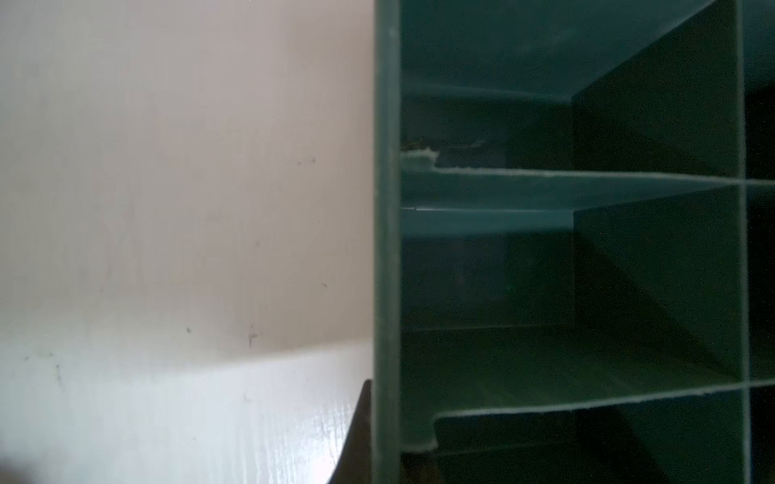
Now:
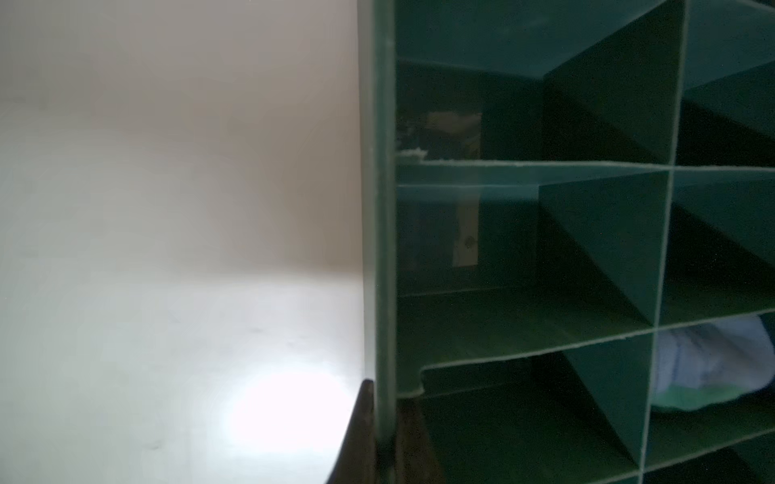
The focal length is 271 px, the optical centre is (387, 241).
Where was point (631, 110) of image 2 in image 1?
moved
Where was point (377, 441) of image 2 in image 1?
on the gripper
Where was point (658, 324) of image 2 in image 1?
moved
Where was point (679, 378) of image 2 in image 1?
out of view
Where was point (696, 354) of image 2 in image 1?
out of view
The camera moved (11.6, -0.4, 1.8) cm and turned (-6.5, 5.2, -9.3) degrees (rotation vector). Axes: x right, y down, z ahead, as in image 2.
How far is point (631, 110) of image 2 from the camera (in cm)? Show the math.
Same point in image 1: it moved, so can't triangulate
Depth ≈ 11.2 cm
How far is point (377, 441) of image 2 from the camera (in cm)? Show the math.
Same point in image 1: it moves with the camera, so can't triangulate
Depth ≈ 6.7 cm
